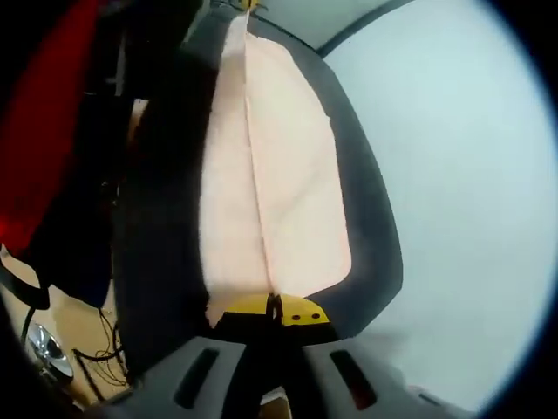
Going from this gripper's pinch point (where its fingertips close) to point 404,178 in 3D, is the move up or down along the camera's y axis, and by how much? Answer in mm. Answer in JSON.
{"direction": "up", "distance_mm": 163}

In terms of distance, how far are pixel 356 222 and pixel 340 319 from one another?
0.192 metres

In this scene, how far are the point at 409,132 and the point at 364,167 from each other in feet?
0.875

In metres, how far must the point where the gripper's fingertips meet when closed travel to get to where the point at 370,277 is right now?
0.287

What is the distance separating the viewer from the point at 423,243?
0.451 m

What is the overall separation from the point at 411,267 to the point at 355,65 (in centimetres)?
94.0

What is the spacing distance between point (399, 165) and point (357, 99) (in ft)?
1.245

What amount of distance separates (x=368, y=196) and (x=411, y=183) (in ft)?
0.778

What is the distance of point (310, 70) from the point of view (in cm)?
54.5

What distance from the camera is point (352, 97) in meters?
0.696

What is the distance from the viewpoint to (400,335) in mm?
438

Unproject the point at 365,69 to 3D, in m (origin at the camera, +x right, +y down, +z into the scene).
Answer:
(0.417, -0.670, 0.613)

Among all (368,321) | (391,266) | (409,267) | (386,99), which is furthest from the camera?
(386,99)

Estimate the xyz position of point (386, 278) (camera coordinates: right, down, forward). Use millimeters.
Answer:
(275, 176, 385)

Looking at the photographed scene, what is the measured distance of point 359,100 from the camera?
0.666 m

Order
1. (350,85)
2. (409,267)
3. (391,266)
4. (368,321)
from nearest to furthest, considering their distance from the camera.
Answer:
(368,321)
(391,266)
(409,267)
(350,85)

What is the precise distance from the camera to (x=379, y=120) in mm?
596

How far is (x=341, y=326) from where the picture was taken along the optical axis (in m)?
0.245

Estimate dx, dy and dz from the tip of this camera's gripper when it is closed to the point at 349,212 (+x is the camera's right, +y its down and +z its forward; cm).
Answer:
(12.8, -4.9, 21.6)

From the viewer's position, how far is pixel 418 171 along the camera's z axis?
1.564 feet

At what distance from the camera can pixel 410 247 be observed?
48.9 cm

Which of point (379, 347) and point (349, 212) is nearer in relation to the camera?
point (349, 212)

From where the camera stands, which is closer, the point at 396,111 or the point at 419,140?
the point at 419,140

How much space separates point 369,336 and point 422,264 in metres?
0.363

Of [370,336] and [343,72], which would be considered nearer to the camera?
[370,336]

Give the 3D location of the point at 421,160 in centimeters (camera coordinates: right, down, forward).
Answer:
(48.3, -16.7, 46.6)
